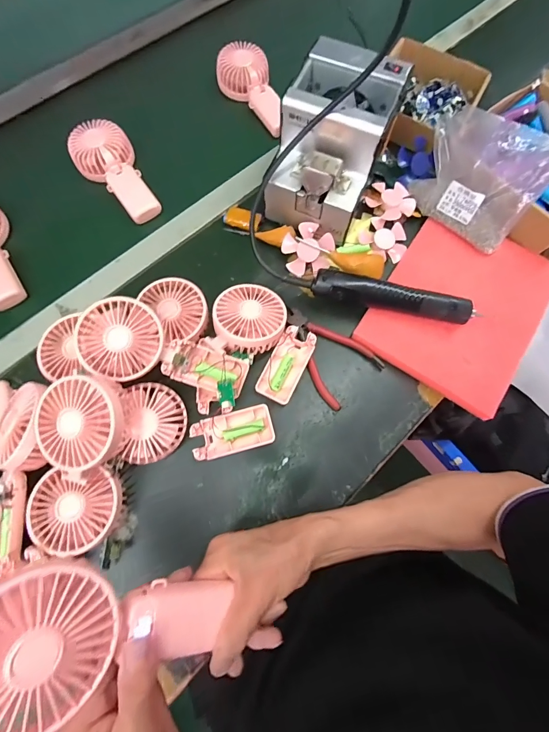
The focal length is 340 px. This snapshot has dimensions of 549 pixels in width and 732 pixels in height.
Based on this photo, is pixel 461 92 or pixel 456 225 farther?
pixel 461 92

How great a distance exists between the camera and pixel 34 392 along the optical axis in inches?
14.56

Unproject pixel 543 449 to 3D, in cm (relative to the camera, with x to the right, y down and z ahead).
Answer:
(43.7, 13.3, 55.8)

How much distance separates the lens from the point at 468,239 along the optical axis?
1.531 feet

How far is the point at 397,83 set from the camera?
15.11 inches

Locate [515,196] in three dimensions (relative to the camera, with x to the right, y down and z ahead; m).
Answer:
(0.302, -0.213, 0.413)

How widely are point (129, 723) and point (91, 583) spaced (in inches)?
3.30

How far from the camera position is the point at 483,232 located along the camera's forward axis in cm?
45.1

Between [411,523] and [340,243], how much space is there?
35.6 cm

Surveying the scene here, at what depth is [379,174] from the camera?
52.3 centimetres

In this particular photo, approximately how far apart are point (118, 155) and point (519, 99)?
0.62m

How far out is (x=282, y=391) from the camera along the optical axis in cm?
42.5

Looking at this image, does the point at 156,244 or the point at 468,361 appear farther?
the point at 156,244

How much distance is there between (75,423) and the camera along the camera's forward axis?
0.33 meters

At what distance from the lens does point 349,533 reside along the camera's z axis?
32.6 cm

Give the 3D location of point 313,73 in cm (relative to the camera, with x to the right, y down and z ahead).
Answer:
(4.9, -37.1, 41.2)

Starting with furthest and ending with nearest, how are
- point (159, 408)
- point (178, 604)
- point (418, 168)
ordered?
1. point (418, 168)
2. point (159, 408)
3. point (178, 604)

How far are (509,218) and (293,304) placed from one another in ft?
0.99

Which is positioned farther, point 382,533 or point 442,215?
point 442,215

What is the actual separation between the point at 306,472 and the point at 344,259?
0.28m

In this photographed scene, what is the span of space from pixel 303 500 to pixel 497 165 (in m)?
0.47

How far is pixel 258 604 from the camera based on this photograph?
27.9 centimetres

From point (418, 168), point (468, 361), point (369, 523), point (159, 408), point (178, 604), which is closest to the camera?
point (178, 604)
